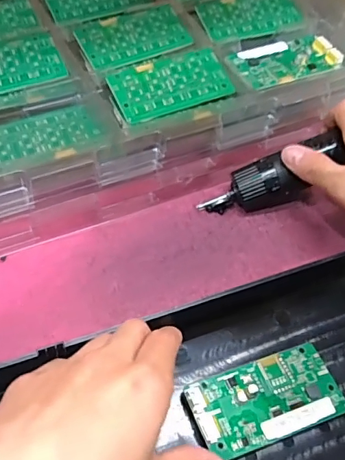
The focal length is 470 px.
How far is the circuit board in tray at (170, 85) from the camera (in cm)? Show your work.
Endpoints: (114, 101), (223, 68)
Actual span: about 9.0 cm
Apparent span = sqrt((223 - 114)^2 + (101 - 68)^2) = 114 px
Depth = focal length * actual span / apparent span = 470 * 9.0 / 114 = 37.1 cm
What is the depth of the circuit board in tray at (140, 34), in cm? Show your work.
Endpoints: (81, 50), (183, 25)
Actual span: about 9.0 cm
Apparent span = sqrt((183 - 81)^2 + (50 - 25)^2) = 105 px
Depth = focal length * actual span / apparent span = 470 * 9.0 / 105 = 40.3 cm
